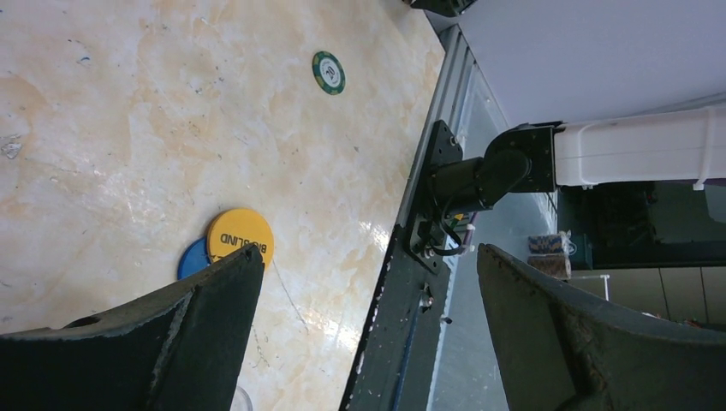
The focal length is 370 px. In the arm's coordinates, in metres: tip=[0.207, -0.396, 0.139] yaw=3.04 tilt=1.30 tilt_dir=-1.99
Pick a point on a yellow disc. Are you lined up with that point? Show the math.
Yellow disc: at (238, 227)
Spot straight below the gripper: (219, 275)
Offset right in the picture ≈ 0.005 m
Offset up in the picture ≈ 0.031 m
Picture right, in the arm's axes = (cos(yaw), sin(yaw)) = (cos(3.04), sin(3.04)) = (-0.995, 0.101)
Picture up, in the arm's axes = (-sin(yaw), cos(yaw)) = (-0.101, -0.995)
Move = offset right · picture right + offset up · picture up = 0.005 · (-0.995, 0.101) + 0.031 · (-0.101, -0.995) = (-0.008, -0.030) m
Goal = tip + move = (0.207, -0.396) + (-0.008, -0.030) = (0.199, -0.426) m
Distance to move = √((-0.008)² + (-0.030)²) = 0.031 m
Lined up (within 0.02 m)? 0.031 ≥ 0.02, so no
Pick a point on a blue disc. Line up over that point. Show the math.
Blue disc: at (195, 257)
Spot straight below the gripper: (219, 275)
Offset right in the picture ≈ -0.018 m
Offset up in the picture ≈ 0.009 m
Picture right, in the arm's axes = (cos(yaw), sin(yaw)) = (cos(3.04), sin(3.04)) = (-0.995, 0.101)
Picture up, in the arm's axes = (-sin(yaw), cos(yaw)) = (-0.101, -0.995)
Move = offset right · picture right + offset up · picture up = -0.018 · (-0.995, 0.101) + 0.009 · (-0.101, -0.995) = (0.017, -0.011) m
Goal = tip + move = (0.207, -0.396) + (0.017, -0.011) = (0.224, -0.407) m
Distance to move = √(0.017² + (-0.011)²) = 0.02025 m
Lined up already (within 0.02 m)? 0.02025 ≥ 0.02, so no
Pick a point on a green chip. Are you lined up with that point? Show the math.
Green chip: at (329, 72)
Spot straight below the gripper: (219, 275)
Offset right in the picture ≈ 0.078 m
Offset up in the picture ≈ 0.189 m
Picture right, in the arm's axes = (cos(yaw), sin(yaw)) = (cos(3.04), sin(3.04)) = (-0.995, 0.101)
Picture up, in the arm's axes = (-sin(yaw), cos(yaw)) = (-0.101, -0.995)
Move = offset right · picture right + offset up · picture up = 0.078 · (-0.995, 0.101) + 0.189 · (-0.101, -0.995) = (-0.097, -0.180) m
Goal = tip + move = (0.207, -0.396) + (-0.097, -0.180) = (0.110, -0.576) m
Distance to move = √((-0.097)² + (-0.180)²) = 0.204 m
Lined up (within 0.02 m)? 0.204 ≥ 0.02, so no
